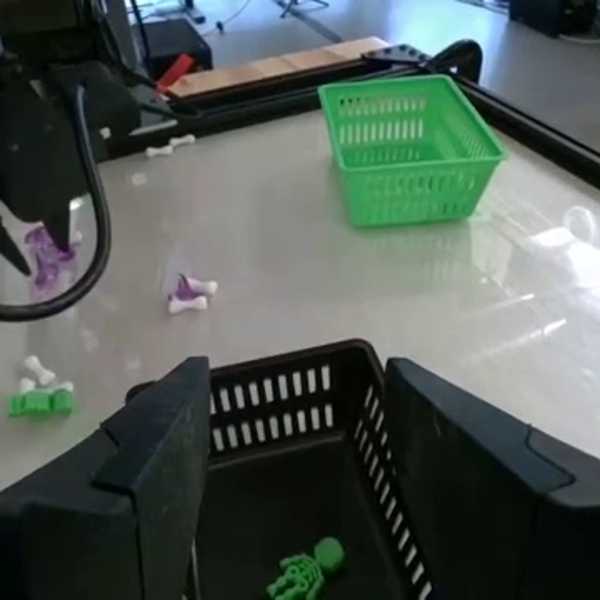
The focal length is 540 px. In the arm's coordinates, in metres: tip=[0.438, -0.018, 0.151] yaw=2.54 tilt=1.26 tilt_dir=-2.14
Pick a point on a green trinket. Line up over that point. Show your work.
Green trinket: pixel (304, 575)
Going straight down, the gripper lands: below the image
Gap right in the image ≈ -0.008 m
Gap up in the image ≈ 0.024 m
Image right, in the arm's axes = (cos(yaw), sin(yaw)) = (cos(2.54), sin(2.54)) = (-0.824, 0.566)
Image up, in the arm's axes = (-sin(yaw), cos(yaw)) = (-0.566, -0.824)
Move = gap right × image right + gap up × image up = -0.008 × (-0.824, 0.566) + 0.024 × (-0.566, -0.824) = (-0.007, -0.024) m
Target = tip + move = (0.438, -0.018) + (-0.007, -0.024) = (0.431, -0.042) m
Distance to move = √((-0.007)² + (-0.024)²) = 0.025 m
Lined up before moving (within 0.02 m)? 0.025 ≥ 0.02, so no
